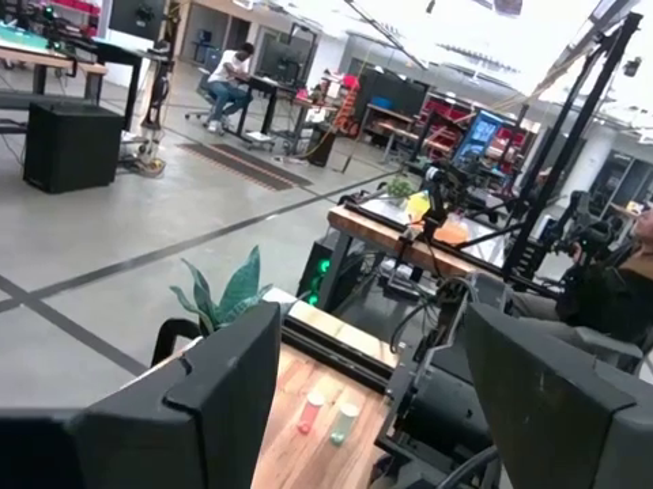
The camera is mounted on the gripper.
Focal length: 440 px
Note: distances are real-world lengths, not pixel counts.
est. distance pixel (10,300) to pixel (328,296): 1.47 metres
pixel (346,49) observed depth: 5.36 metres
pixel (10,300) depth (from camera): 2.03 metres
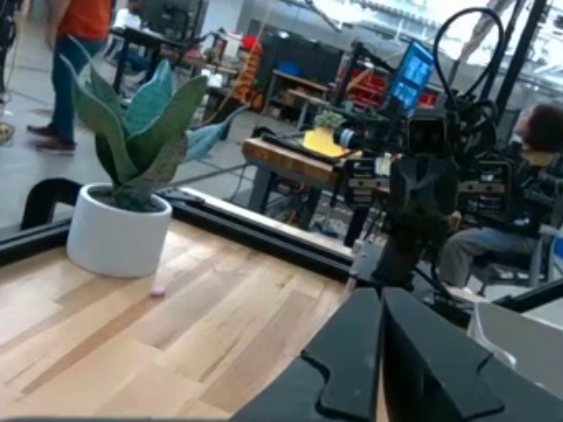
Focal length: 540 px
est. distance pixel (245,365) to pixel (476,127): 0.37 metres
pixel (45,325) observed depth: 0.46 metres
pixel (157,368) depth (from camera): 0.45 metres
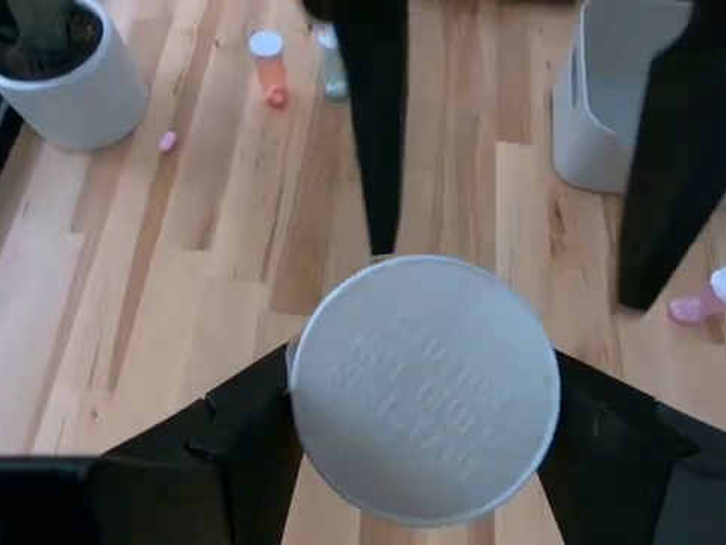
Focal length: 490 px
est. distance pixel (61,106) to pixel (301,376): 0.39 metres
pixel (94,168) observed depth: 0.41 metres
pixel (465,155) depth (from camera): 0.42 metres
